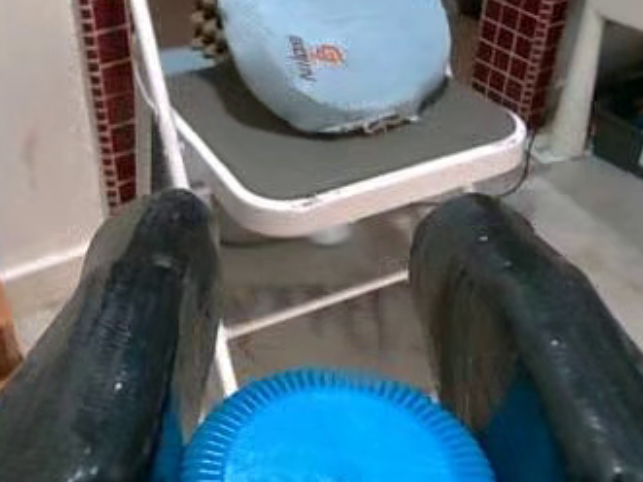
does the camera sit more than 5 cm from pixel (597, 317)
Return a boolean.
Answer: True
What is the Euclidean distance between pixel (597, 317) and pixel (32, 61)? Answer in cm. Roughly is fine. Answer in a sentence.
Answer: It's about 108 cm.
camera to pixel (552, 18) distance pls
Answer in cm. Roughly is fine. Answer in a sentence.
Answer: That's 160 cm.
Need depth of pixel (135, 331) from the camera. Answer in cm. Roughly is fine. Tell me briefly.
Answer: Somewhere near 7 cm.
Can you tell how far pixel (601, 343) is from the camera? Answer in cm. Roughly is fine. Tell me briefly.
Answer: Roughly 7 cm.
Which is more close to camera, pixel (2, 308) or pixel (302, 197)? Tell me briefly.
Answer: Pixel (302, 197), by the look of it.
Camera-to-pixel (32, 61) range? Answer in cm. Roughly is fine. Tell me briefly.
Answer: 103 cm, roughly.
